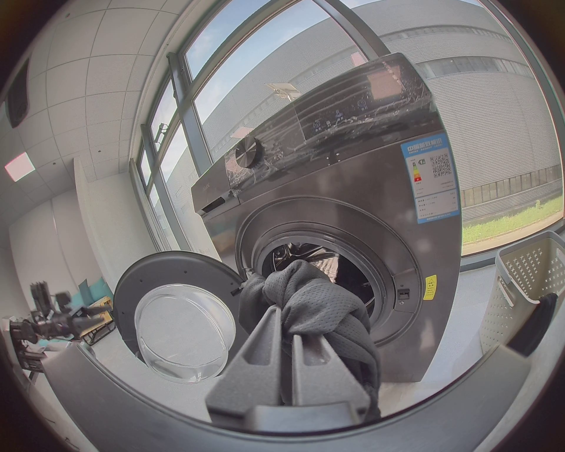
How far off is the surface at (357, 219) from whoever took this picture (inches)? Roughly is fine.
It's about 9 in away.
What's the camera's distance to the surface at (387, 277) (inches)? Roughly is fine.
Close to 9 in.
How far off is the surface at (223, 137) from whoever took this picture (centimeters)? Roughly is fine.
It's roughly 117 cm from the lens.
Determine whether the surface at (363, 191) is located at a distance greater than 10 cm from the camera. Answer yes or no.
Yes
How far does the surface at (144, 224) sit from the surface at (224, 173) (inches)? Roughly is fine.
The distance is about 147 in.
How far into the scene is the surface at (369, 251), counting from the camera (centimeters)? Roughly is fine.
Its depth is about 23 cm.
